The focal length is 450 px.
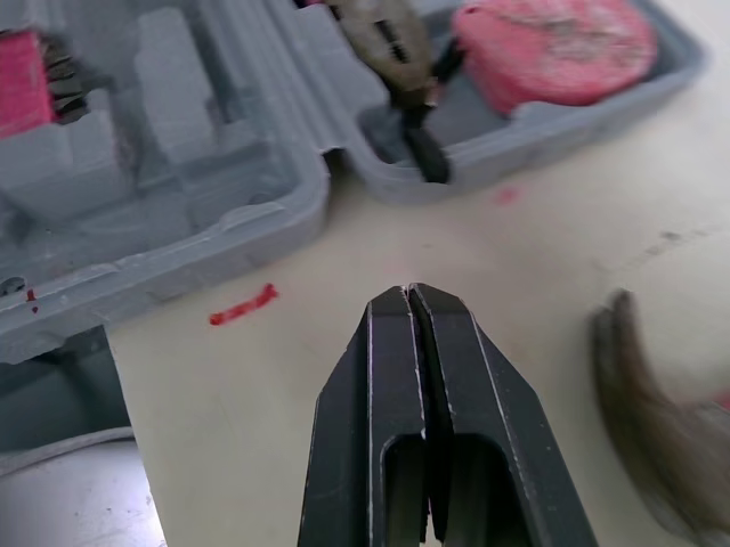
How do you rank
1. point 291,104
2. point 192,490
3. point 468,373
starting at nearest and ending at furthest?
1. point 468,373
2. point 192,490
3. point 291,104

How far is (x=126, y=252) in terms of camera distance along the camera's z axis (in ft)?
0.418

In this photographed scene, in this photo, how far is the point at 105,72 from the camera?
15.6cm

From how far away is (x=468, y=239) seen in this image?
13.8cm

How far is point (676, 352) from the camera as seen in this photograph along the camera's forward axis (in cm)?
12.3

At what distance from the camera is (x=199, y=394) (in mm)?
117

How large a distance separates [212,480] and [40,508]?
4.1cm

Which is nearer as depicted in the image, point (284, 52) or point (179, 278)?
point (179, 278)

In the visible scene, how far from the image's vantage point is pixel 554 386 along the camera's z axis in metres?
0.119

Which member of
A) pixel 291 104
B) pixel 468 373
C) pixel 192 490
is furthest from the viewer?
pixel 291 104

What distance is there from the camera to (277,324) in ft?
0.410

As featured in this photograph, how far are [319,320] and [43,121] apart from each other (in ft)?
0.338

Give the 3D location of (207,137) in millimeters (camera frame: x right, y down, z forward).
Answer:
(-49, -41, 136)

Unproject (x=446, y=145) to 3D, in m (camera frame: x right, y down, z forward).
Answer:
(0.025, -0.041, 0.143)

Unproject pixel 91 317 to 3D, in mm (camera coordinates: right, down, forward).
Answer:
(-72, 12, 114)

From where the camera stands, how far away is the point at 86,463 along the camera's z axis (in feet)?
0.360

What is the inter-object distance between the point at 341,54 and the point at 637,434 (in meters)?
0.143

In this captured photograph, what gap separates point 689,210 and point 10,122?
216 millimetres

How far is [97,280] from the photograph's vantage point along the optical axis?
109 mm

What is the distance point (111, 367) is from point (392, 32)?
14.0cm

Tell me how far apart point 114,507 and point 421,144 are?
120 millimetres

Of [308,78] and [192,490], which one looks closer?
[192,490]

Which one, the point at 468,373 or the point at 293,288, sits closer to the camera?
the point at 468,373
